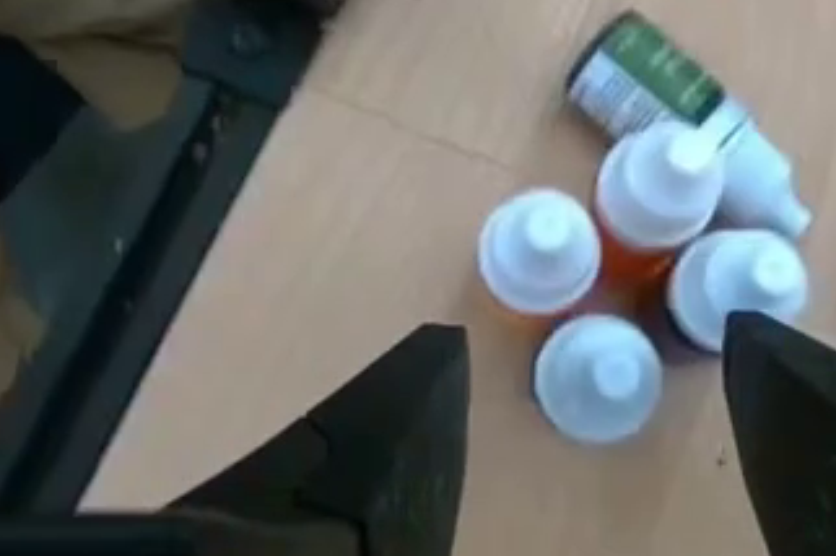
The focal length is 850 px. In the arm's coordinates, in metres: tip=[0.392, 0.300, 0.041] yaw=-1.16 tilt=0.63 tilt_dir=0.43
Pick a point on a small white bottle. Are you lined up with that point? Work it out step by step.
Small white bottle: pixel (598, 378)
Going straight down, the gripper lands at: (598, 345)
Gap right in the image: about 0.000 m
Gap up in the image: about -0.004 m
Image right, in the arm's axes = (cos(yaw), sin(yaw)) = (cos(-1.16), sin(-1.16)) = (0.399, -0.917)
Image up, in the arm's axes = (-sin(yaw), cos(yaw)) = (0.917, 0.399)
Move = gap right * image right + gap up * image up = 0.000 * (0.399, -0.917) + (-0.004) * (0.917, 0.399) = (-0.004, -0.002) m
Target = tip + move = (0.392, 0.300) + (-0.004, -0.002) = (0.388, 0.298) m
Length of the move = sqrt((-0.004)^2 + (-0.002)^2) = 0.004 m
Lined up (within 0.02 m)? 0.004 < 0.02, so yes
